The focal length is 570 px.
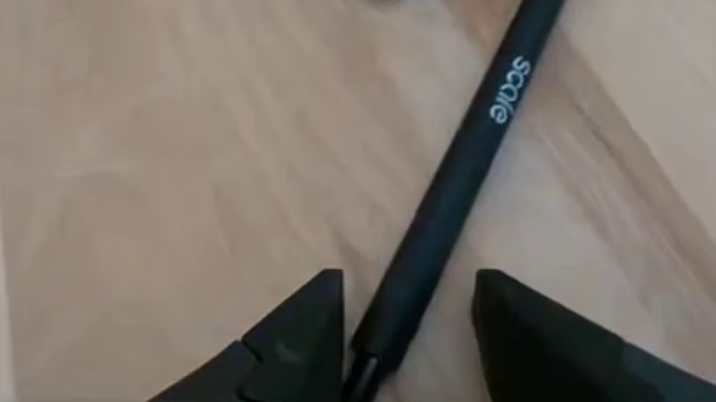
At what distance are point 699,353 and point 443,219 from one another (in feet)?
0.179

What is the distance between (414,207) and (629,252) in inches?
1.78

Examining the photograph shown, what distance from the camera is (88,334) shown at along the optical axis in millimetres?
113

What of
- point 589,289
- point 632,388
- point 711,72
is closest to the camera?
point 632,388

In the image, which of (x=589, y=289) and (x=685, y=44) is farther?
(x=685, y=44)

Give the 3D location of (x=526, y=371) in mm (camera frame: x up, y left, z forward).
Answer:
(-25, -24, 82)

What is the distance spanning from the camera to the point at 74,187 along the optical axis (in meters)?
0.127

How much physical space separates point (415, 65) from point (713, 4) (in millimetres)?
79

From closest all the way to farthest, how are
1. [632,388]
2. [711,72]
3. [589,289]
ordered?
[632,388] < [589,289] < [711,72]

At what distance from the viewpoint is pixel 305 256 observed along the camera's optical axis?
0.119 metres

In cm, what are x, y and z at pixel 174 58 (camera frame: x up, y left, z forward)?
(3.6, 4.7, 14.2)

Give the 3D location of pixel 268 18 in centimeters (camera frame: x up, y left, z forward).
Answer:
(4.8, 2.3, 14.6)

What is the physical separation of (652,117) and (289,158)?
0.084m

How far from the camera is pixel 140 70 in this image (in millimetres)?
141

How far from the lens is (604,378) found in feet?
0.210

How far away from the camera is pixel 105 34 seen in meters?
0.146

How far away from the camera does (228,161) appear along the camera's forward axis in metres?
0.129

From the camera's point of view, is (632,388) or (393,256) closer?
(632,388)

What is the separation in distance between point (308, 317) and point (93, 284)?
0.060 meters

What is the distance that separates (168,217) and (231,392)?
71mm

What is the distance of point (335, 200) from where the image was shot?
0.124 meters

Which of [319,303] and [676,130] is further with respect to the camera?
[676,130]

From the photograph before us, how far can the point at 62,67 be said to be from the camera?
142 mm
